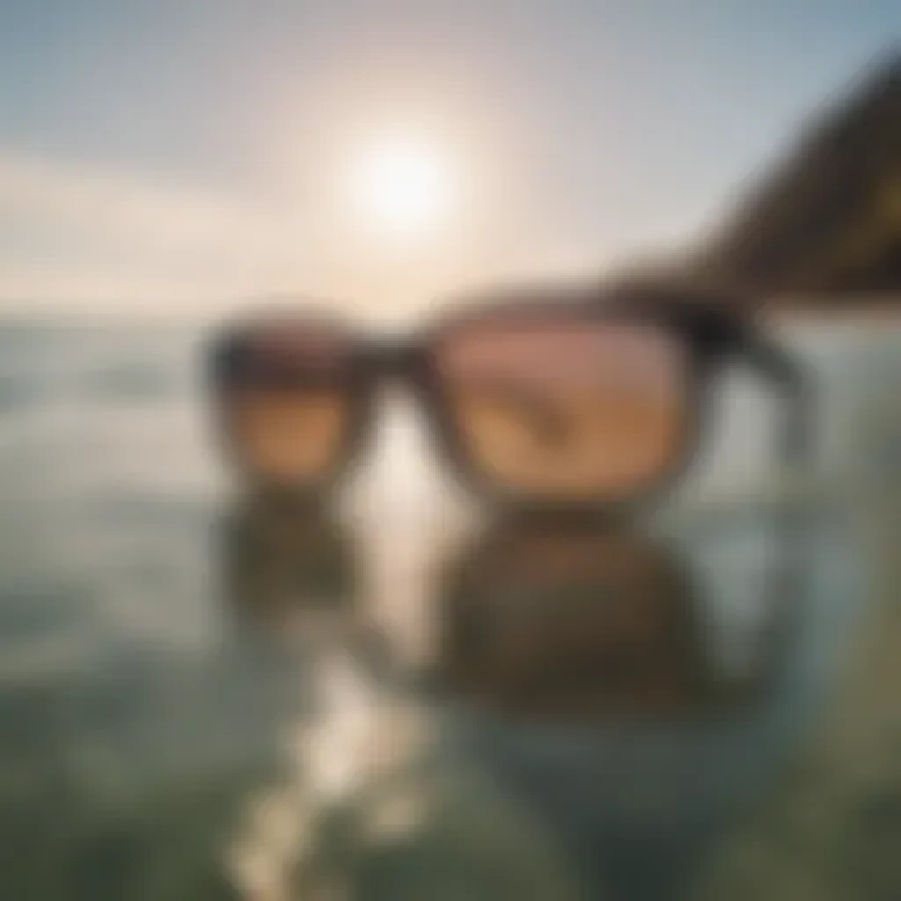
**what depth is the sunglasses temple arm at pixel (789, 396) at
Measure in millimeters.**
444mm.

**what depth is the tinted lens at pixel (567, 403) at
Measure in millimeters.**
445mm.

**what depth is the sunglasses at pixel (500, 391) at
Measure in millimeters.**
455mm.

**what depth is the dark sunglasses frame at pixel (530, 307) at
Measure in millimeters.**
438mm.

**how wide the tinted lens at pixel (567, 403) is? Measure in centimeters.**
5cm.

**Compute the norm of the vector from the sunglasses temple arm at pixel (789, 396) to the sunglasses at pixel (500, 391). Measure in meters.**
0.07m.

